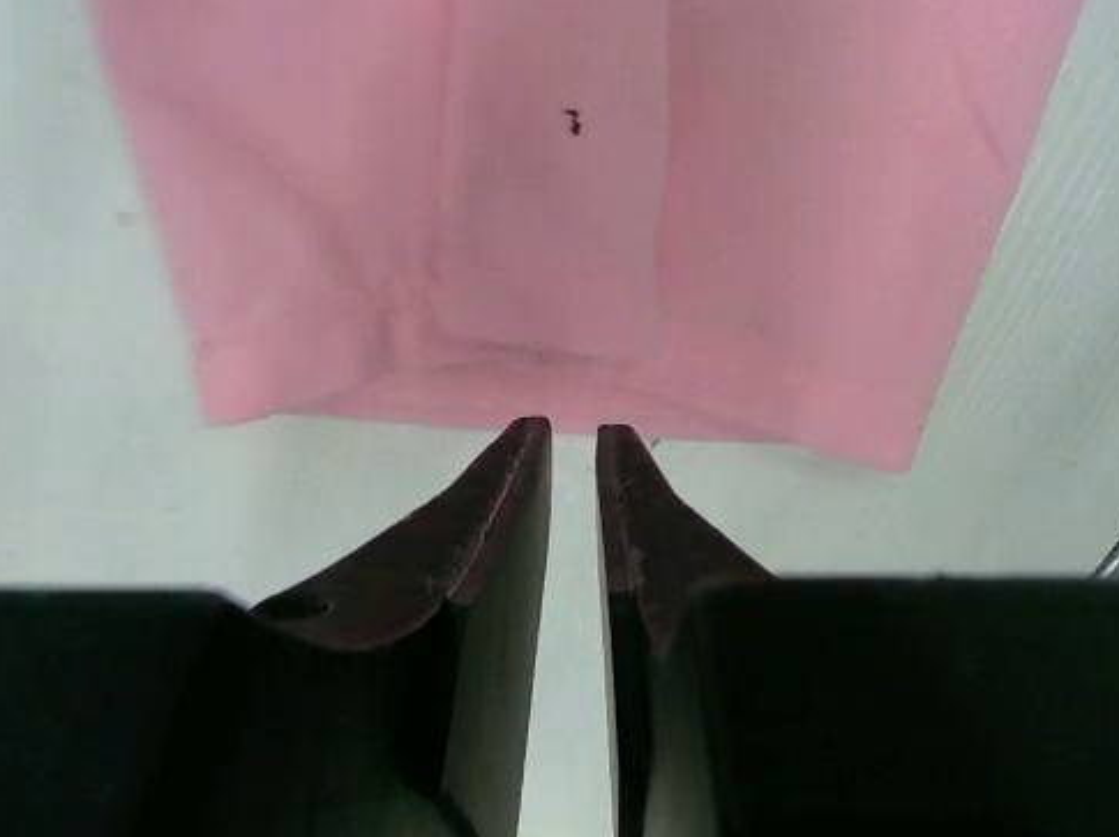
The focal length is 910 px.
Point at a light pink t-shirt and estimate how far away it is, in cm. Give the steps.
Location: (587, 97)
Edges: (128, 118), (1037, 118)
Span in the image = 1037 - 128 = 909 px
Real span ≈ 19.4 cm
Distance from the camera = focal length * real span / span in the image = 910 * 19.4 / 909 = 19.4 cm
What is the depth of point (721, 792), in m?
0.030
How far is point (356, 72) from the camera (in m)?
0.178
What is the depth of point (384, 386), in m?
0.207
